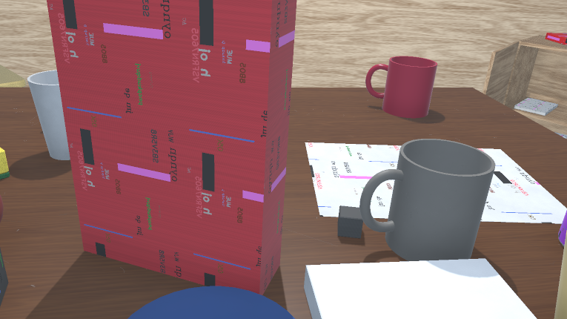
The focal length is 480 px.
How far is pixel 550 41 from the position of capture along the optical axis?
7.228 ft

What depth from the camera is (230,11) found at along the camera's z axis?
12.13 inches

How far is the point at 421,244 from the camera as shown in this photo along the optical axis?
447 millimetres

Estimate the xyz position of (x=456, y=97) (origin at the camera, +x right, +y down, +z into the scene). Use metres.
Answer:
(0.349, -0.125, 0.974)

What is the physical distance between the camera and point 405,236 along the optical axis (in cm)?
45.6

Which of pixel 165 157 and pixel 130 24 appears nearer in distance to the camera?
pixel 130 24

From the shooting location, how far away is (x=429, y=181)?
0.422 m

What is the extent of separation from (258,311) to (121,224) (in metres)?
0.145

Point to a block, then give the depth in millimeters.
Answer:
[349, 222], 484 millimeters

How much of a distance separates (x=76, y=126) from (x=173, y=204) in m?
0.102

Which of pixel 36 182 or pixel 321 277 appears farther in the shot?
pixel 36 182

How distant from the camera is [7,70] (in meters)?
1.915

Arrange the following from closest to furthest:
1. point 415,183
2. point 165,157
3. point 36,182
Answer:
point 165,157 → point 415,183 → point 36,182

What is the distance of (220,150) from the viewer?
1.152ft

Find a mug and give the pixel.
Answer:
(405, 85)

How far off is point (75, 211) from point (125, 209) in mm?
134

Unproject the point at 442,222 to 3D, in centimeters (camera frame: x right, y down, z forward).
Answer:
(14.3, 5.6, 43.2)

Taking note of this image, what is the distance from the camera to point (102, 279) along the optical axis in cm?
41.0

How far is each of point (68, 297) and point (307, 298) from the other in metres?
0.197
